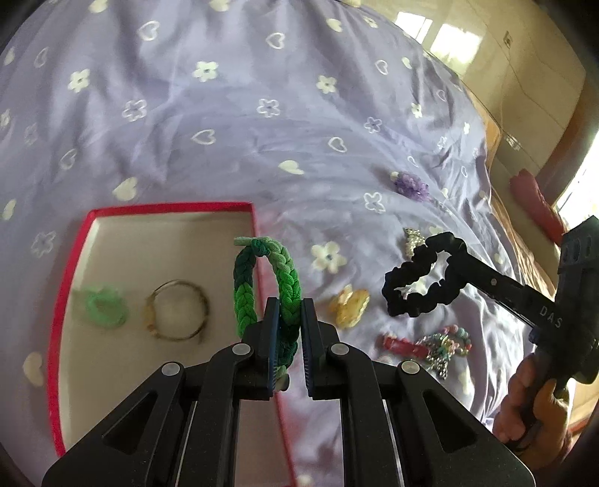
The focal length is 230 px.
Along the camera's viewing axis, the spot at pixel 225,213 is 25 centimetres out.
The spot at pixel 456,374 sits 20 centimetres from the camera.
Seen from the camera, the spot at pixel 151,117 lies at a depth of 29 centimetres.
